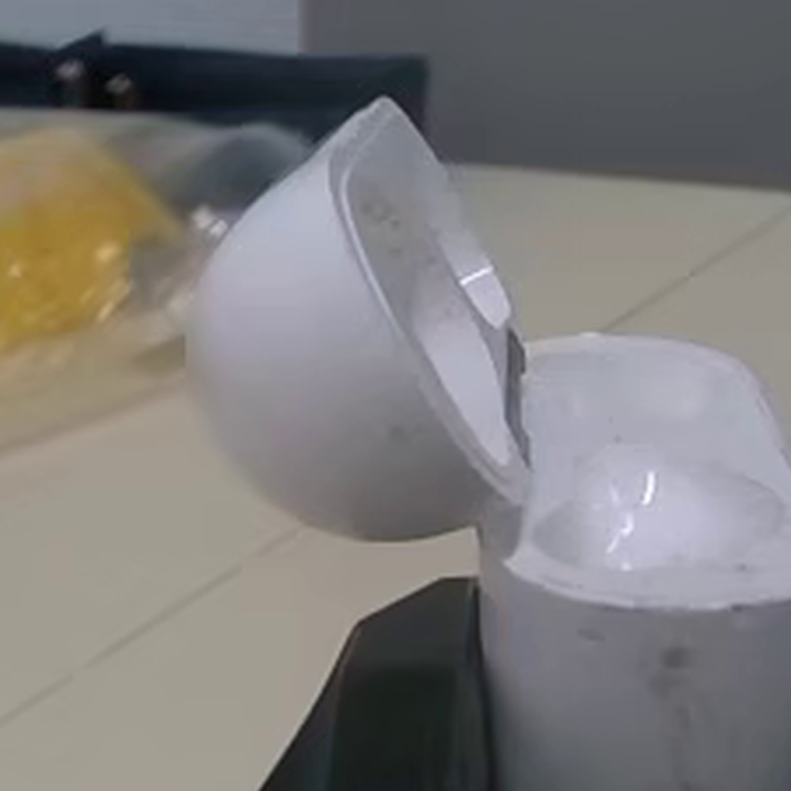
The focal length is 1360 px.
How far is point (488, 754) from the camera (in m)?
0.078
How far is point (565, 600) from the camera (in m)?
0.071
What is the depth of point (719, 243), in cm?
63.2
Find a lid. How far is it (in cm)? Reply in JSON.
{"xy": [355, 358], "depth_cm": 7.3}
